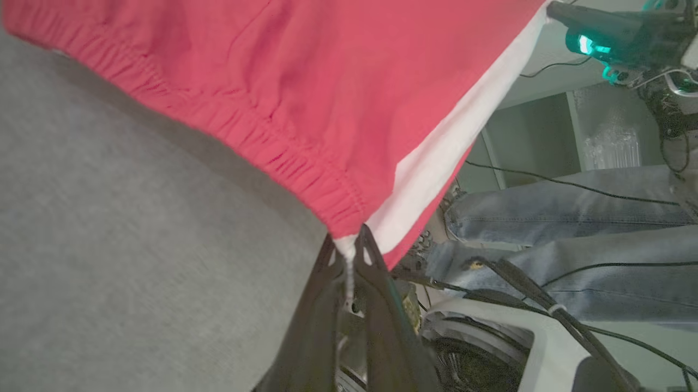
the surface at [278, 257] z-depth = 211 mm
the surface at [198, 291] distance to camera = 170 mm
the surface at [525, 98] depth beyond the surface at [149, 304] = 795 mm
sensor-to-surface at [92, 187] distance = 132 mm
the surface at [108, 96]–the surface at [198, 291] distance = 122 mm
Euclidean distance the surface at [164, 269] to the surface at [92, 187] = 58 mm
